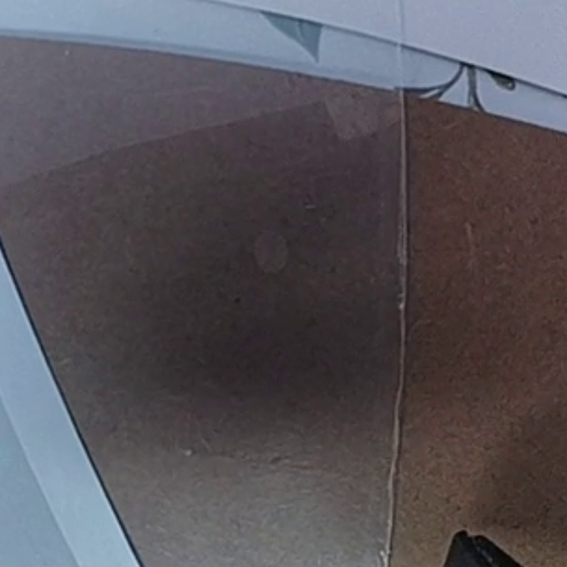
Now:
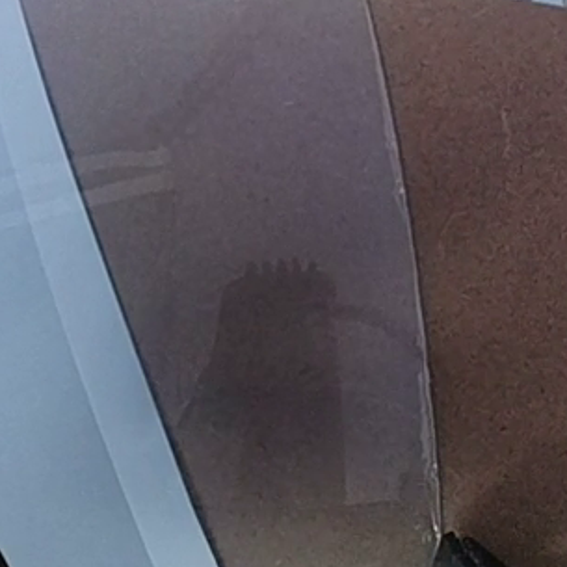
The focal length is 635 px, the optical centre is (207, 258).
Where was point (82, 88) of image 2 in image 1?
[8, 161]
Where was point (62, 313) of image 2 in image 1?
[2, 376]
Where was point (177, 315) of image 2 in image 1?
[110, 378]
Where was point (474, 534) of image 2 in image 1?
on the gripper
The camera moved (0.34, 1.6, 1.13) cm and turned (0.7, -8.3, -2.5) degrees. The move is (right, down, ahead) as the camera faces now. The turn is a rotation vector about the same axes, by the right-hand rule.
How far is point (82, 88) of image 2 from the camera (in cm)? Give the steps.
In image 1: (8, 161)
Lens distortion: too large to triangulate
Depth by eye ≈ 13.8 cm
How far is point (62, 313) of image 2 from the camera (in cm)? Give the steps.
In image 1: (2, 376)
Lens distortion: too large to triangulate
Depth by eye ≈ 13.7 cm
